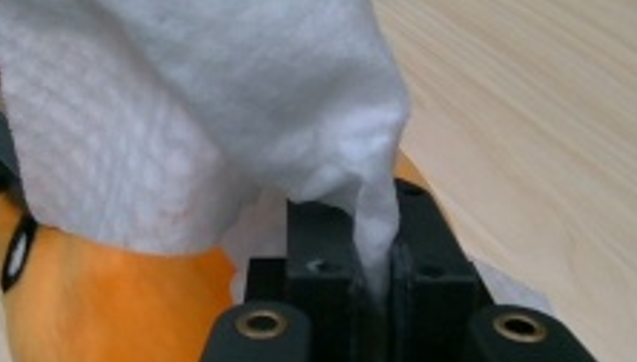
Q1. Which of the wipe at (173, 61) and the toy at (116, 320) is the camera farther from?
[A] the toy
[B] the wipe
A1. [A] the toy

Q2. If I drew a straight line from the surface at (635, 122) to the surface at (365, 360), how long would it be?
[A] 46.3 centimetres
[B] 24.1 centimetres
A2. [B] 24.1 centimetres

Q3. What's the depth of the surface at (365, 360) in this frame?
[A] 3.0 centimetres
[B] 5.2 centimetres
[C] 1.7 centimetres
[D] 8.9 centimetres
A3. [D] 8.9 centimetres

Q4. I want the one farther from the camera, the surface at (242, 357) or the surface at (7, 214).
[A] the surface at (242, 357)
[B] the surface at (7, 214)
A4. [B] the surface at (7, 214)

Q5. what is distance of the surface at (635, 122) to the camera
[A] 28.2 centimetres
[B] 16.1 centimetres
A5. [A] 28.2 centimetres

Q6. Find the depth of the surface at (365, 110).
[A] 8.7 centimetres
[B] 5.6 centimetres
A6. [A] 8.7 centimetres

